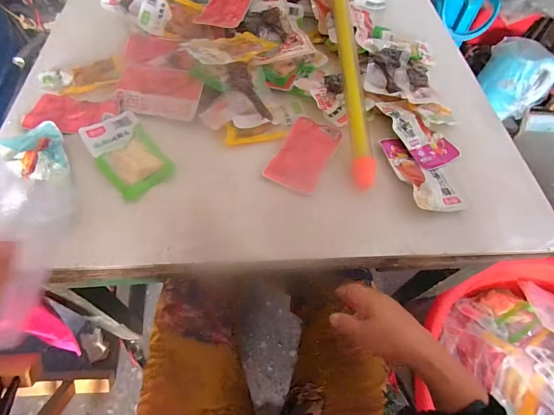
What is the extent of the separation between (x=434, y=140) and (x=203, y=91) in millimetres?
370

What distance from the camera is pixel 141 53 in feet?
1.84

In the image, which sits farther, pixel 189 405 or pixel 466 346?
pixel 466 346

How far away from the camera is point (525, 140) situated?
1163mm

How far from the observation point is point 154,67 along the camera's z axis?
532mm

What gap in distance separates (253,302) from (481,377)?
497mm

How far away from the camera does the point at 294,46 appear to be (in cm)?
55.2

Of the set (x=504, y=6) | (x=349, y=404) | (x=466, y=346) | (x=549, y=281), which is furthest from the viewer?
(x=504, y=6)

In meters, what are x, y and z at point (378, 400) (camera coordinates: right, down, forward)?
(0.129, 0.246, 0.420)

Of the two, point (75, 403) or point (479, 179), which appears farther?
point (75, 403)

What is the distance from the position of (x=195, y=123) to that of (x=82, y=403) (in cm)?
64.9

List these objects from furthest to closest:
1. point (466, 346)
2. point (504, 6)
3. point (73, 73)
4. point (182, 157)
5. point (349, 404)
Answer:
point (504, 6) → point (466, 346) → point (73, 73) → point (182, 157) → point (349, 404)

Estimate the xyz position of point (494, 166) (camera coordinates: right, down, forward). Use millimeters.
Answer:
(325, -62, 492)

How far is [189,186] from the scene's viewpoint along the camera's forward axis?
454mm

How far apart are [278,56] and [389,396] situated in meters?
0.53

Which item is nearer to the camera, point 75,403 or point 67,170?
point 67,170

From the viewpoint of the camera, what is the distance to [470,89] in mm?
594

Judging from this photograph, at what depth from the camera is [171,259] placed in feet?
1.33

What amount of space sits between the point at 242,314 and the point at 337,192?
0.47 meters

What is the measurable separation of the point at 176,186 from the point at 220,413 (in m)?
0.30

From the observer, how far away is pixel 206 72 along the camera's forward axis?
514mm

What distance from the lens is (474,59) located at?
3.710 feet

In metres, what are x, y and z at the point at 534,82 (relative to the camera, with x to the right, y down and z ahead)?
(0.797, -0.387, 1.022)
